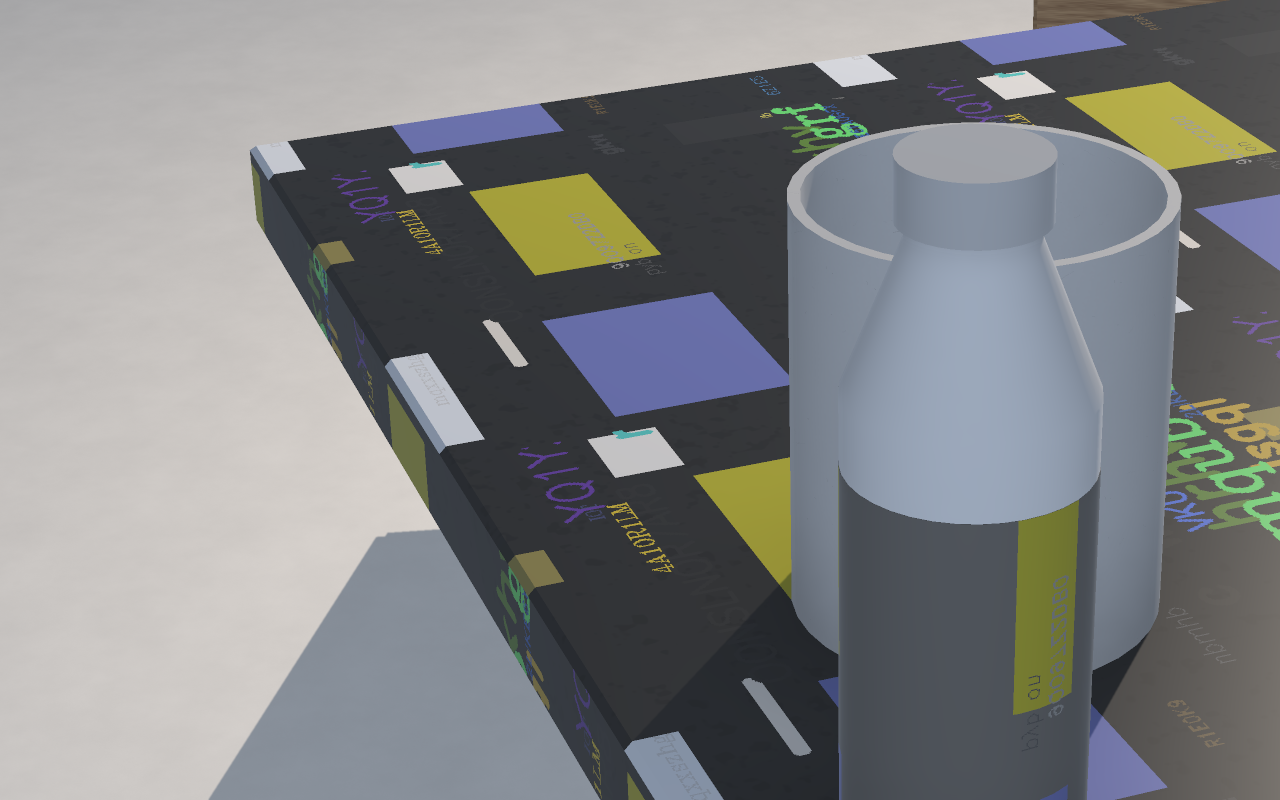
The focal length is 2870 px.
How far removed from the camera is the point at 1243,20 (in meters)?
1.062

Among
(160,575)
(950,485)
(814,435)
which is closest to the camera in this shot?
(950,485)

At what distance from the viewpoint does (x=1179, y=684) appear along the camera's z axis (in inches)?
25.70

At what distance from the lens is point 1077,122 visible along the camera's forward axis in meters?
0.974

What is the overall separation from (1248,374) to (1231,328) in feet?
0.100

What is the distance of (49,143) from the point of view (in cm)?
288.4

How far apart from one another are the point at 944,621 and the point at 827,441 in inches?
4.48

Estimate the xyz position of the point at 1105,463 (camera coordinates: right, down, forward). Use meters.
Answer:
(0.103, 0.014, 0.636)

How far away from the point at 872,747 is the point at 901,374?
0.265 feet

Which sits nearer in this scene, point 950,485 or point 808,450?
point 950,485

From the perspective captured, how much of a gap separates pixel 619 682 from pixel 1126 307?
14.5 cm

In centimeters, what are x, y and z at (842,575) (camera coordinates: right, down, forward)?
(3.9, 3.4, 55.8)

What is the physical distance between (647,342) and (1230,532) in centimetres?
19.0

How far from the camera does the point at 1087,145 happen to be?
2.214 feet

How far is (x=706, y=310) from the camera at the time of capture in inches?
33.29

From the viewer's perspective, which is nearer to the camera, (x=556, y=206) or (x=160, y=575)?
(x=556, y=206)

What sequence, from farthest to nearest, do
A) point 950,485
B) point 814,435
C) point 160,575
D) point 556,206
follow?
point 160,575 → point 556,206 → point 814,435 → point 950,485

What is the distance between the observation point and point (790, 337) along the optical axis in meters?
0.659

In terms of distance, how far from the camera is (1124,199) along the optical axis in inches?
26.40

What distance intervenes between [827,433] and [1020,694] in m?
0.115

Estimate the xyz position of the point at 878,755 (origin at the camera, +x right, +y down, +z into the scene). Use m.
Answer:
(0.047, 0.070, 0.561)

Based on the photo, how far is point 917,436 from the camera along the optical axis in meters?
0.525
